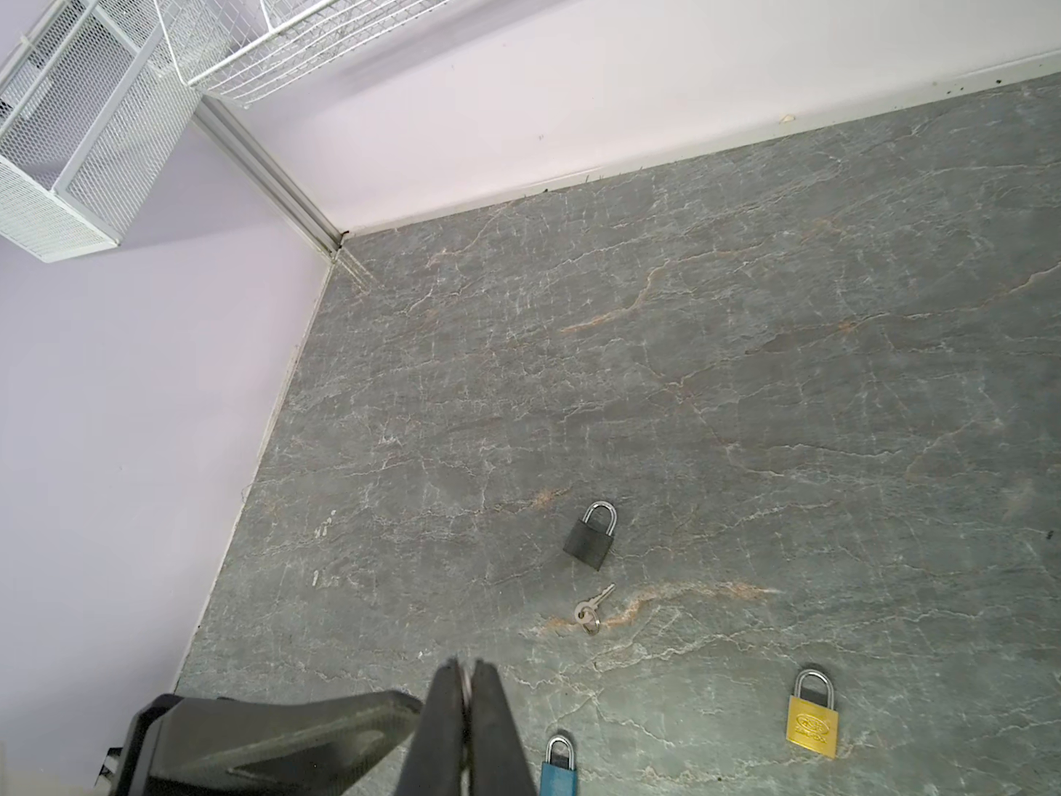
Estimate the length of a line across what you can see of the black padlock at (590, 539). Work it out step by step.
True size: about 5.3 cm
Endpoints: (579, 560), (609, 503)
Size in pixels = sqrt((609 - 579)^2 + (560 - 503)^2) = 64 px
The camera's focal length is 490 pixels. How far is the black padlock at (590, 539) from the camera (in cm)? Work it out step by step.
Depth = focal length * true size / size in pixels = 490 * 5.3 / 64 = 40.6 cm
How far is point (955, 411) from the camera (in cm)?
32.9
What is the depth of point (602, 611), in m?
0.385
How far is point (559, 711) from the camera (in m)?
0.372
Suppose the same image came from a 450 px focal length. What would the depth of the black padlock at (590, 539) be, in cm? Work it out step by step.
Depth = focal length * true size / size in pixels = 450 * 5.3 / 64 = 37.3 cm
